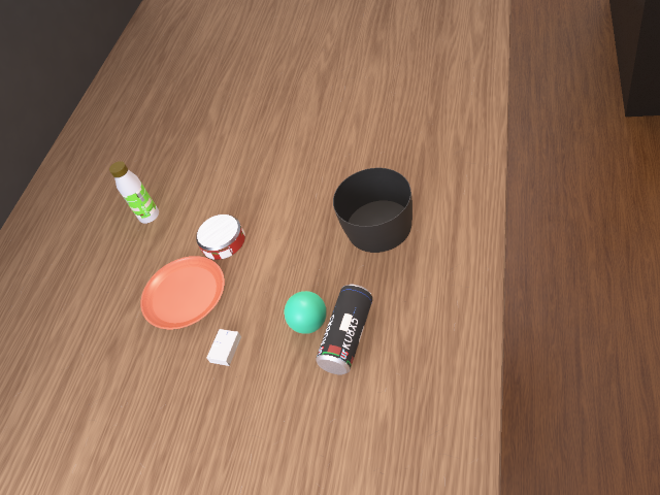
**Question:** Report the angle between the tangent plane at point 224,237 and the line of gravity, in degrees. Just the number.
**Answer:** 89

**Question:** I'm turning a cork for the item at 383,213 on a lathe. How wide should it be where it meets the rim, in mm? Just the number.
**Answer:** 129

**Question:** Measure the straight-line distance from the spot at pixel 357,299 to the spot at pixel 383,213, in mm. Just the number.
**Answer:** 216

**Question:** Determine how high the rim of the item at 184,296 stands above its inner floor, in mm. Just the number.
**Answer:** 9

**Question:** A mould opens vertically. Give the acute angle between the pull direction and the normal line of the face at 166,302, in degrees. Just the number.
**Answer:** 0

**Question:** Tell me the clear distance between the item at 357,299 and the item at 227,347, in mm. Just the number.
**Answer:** 149

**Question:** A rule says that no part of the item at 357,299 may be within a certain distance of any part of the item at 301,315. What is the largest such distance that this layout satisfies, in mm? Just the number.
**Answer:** 10

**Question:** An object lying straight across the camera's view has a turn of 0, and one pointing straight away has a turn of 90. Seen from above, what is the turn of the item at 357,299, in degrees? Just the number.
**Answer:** 72

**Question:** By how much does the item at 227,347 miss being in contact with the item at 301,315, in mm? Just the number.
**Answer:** 84

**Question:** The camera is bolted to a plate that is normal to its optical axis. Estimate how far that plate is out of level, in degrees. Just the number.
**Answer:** 41

